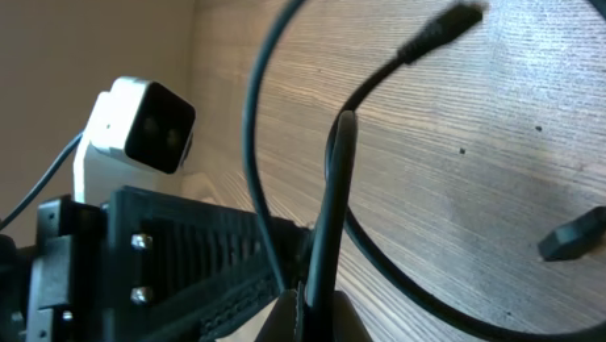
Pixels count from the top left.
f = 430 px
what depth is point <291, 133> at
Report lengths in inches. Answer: 18.3
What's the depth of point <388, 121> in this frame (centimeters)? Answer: 32.9
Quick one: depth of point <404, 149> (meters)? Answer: 0.316
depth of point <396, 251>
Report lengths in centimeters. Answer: 32.5
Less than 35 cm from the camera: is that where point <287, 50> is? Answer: No.
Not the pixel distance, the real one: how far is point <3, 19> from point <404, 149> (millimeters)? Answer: 663
